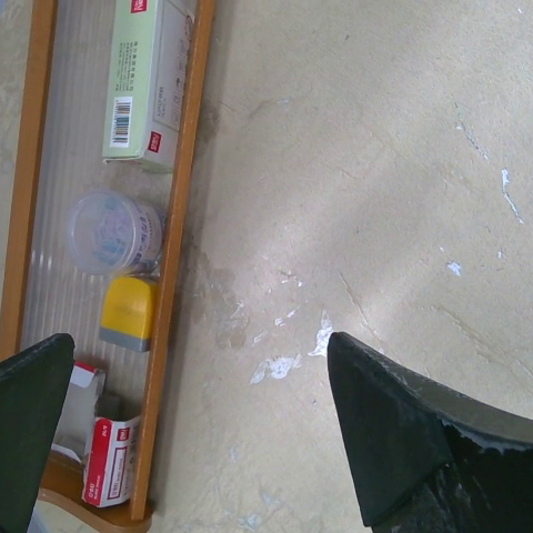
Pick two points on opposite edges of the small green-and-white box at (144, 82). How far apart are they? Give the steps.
Actual size ≈ 5.0 cm
Opposite edges: (109, 79), (184, 87)
Size in the image = √((184 - 109)² + (87 - 79)²) = 75 px
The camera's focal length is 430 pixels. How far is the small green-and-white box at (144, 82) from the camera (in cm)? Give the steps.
Distance from the camera = focal length · actual size / size in the image = 430 · 5.0 / 75 = 28.7 cm
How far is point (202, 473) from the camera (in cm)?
32.0
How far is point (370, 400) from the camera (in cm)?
10.6
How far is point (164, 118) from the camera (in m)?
0.289
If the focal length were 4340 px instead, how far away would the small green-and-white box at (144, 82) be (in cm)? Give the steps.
Distance from the camera = focal length · actual size / size in the image = 4340 · 5.0 / 75 = 289.3 cm
